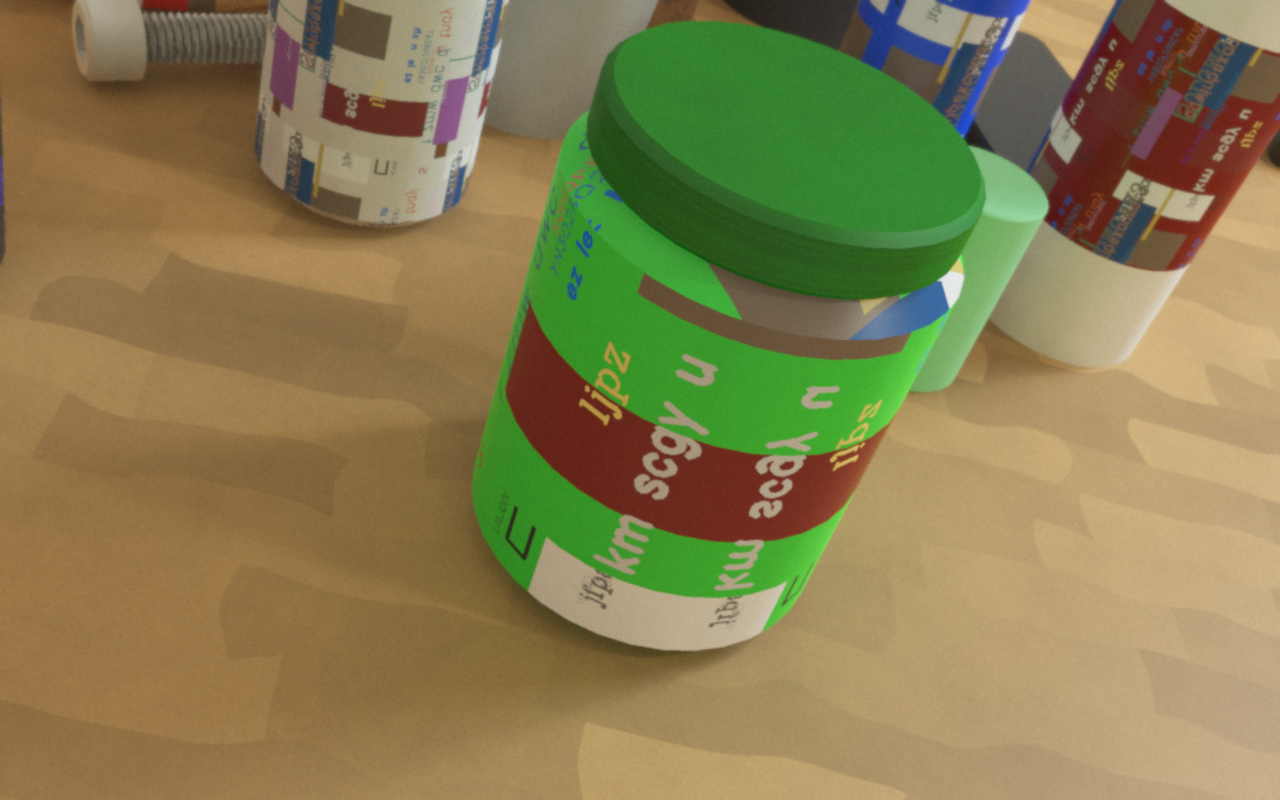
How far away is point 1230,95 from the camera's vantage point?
14.89 inches

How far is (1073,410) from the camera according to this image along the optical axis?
0.42 metres

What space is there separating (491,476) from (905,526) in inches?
4.73

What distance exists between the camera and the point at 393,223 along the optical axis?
15.26 inches

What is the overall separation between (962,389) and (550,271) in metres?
0.19

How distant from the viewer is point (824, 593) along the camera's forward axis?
330 mm

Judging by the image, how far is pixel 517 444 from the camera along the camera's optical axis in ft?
0.93

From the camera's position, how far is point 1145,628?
35.3 centimetres

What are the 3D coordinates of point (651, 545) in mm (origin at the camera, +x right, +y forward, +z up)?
(2, 274, -30)

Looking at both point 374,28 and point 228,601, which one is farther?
point 374,28

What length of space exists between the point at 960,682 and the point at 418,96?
8.08 inches

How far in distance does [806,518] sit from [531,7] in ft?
0.70

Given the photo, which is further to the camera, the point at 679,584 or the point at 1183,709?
the point at 1183,709

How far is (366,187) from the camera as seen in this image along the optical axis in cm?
37.6

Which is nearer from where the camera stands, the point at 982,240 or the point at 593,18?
the point at 982,240

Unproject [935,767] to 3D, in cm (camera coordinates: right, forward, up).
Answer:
(6.6, 29.9, -8.2)

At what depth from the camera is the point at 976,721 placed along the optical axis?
0.31m
